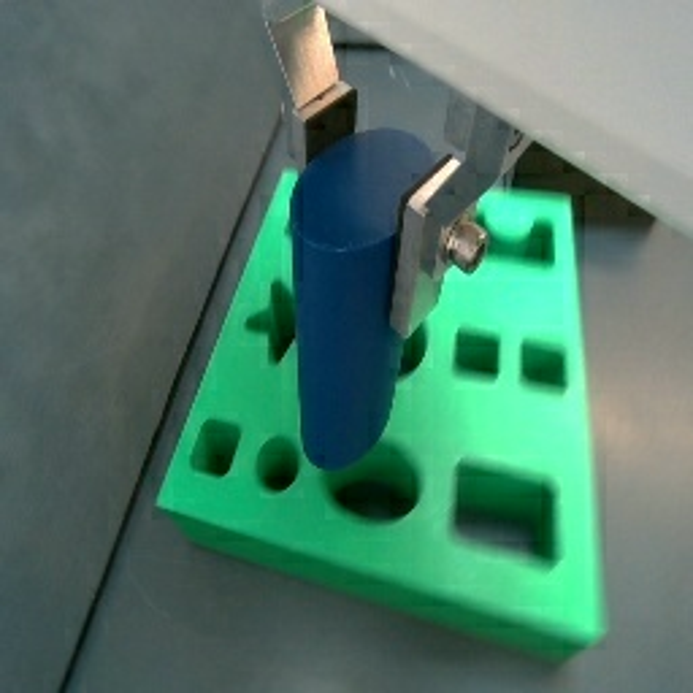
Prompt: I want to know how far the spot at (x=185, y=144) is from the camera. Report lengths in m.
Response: 0.378 meters

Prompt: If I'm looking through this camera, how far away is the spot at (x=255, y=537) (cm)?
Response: 22.5 centimeters

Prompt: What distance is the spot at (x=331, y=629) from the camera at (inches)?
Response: 9.6 inches

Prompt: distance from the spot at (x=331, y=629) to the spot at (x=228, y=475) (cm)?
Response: 9.0 centimeters

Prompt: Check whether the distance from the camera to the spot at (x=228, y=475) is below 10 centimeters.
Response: no

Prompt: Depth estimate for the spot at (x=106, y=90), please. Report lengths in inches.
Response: 13.0 inches

